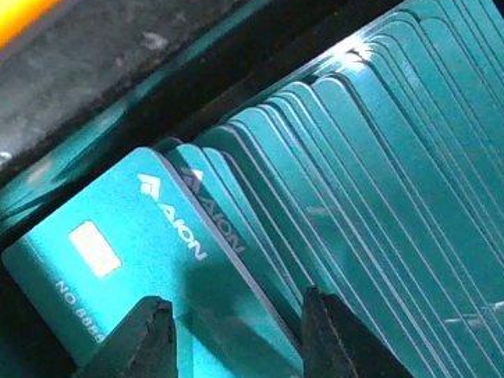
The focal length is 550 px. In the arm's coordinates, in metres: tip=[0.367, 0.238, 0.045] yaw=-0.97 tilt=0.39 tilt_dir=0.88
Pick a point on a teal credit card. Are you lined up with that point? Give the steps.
Teal credit card: pixel (188, 261)
Spot straight below the gripper: (241, 314)
Offset right in the image ≈ -0.010 m
Offset up in the image ≈ 0.010 m
Image right, in the arm's axes = (cos(yaw), sin(yaw)) = (cos(-0.97), sin(-0.97)) = (0.565, -0.825)
Image up, in the arm's axes = (-sin(yaw), cos(yaw)) = (0.825, 0.565)
Move = offset right * image right + offset up * image up = -0.010 * (0.565, -0.825) + 0.010 * (0.825, 0.565) = (0.003, 0.014) m
Goal = tip + move = (0.367, 0.238) + (0.003, 0.014) = (0.370, 0.252) m
Length of the move = sqrt(0.003^2 + 0.014^2) = 0.014 m
Lined up (within 0.02 m)? 0.014 < 0.02, so yes
